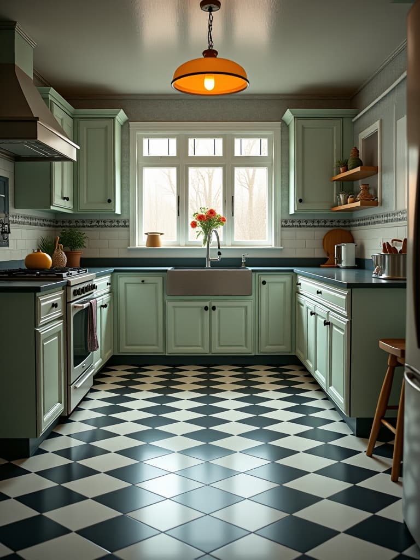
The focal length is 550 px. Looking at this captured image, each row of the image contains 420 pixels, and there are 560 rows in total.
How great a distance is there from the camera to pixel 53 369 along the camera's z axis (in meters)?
3.18

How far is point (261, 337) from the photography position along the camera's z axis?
204 inches

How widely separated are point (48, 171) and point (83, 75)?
3.56ft

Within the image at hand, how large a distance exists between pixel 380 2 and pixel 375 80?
1.42m

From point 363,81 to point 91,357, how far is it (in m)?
3.55

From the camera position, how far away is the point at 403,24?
3.92 m

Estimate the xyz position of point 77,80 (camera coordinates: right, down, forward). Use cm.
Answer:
(-125, -189, 520)

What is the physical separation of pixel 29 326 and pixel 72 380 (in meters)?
0.71

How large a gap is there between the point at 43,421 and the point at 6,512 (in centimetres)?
73

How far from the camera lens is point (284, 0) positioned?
3539mm

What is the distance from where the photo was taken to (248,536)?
207cm

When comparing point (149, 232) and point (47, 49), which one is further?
point (149, 232)

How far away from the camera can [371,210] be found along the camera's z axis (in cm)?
497

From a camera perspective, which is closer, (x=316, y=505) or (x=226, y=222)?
(x=316, y=505)

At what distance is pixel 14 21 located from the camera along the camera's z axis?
3844 mm

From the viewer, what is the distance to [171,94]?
565 cm

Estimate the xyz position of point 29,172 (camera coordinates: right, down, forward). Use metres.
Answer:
(-1.50, -0.89, 4.55)

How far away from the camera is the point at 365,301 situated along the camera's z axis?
3182mm

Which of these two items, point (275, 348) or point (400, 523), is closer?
point (400, 523)

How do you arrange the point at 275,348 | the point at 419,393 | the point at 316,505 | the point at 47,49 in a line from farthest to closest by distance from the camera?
the point at 275,348 → the point at 47,49 → the point at 316,505 → the point at 419,393

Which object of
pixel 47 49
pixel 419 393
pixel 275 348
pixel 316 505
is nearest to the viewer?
pixel 419 393

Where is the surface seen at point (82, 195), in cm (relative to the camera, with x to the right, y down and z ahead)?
(-124, -83, 538)

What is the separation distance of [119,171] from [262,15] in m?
2.34
